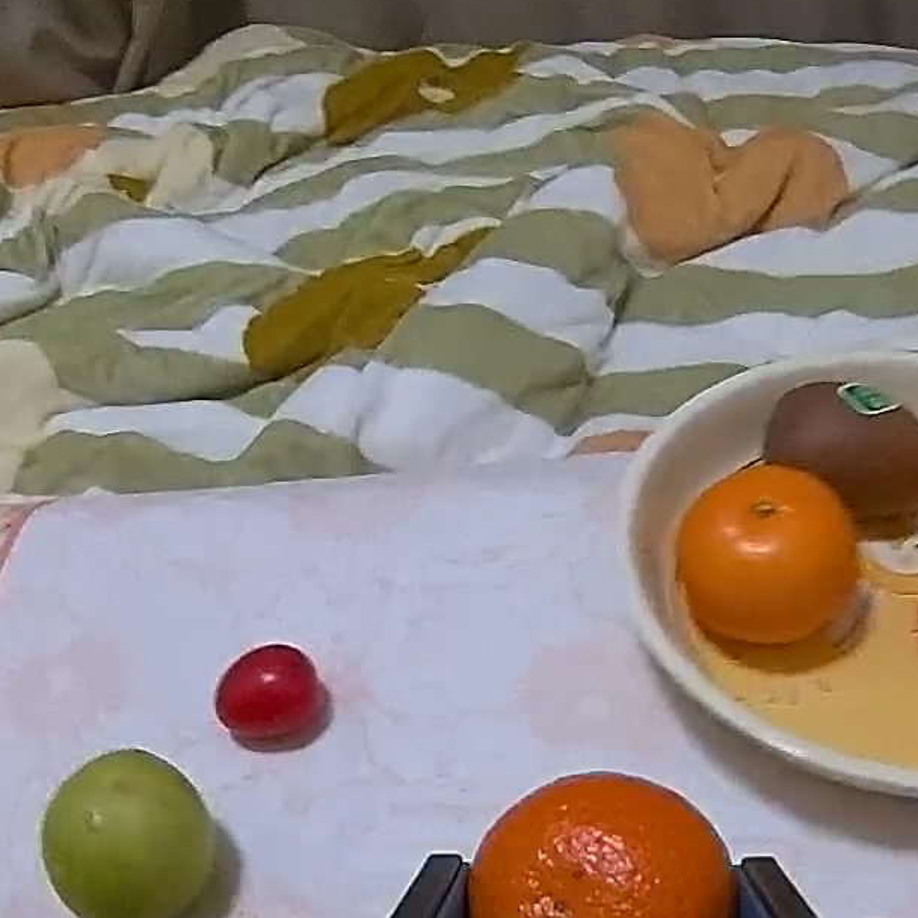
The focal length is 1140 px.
In real life, the one that is shorter in length out of the large orange at pixel (598, 890) and the green fruit at pixel (129, 835) is the large orange.
Carrying the green fruit at pixel (129, 835) to the large orange at pixel (598, 890) means a horizontal move to the right in the frame.
Pushing the green fruit at pixel (129, 835) to the large orange at pixel (598, 890) moves it, in depth from the camera, closer
Moving the large orange at pixel (598, 890) over to the medium orange at pixel (767, 542) requires a horizontal shift in the frame to the right.
Compared with the medium orange at pixel (767, 542), the large orange at pixel (598, 890) is, in distance from the camera, closer.
Relative to the kiwi, the green fruit at pixel (129, 835) is on the left in the image.
Toward the kiwi, the large orange at pixel (598, 890) must move in the image in this vertical direction: up.
toward the large orange at pixel (598, 890), the camera-relative depth direction for the kiwi: closer
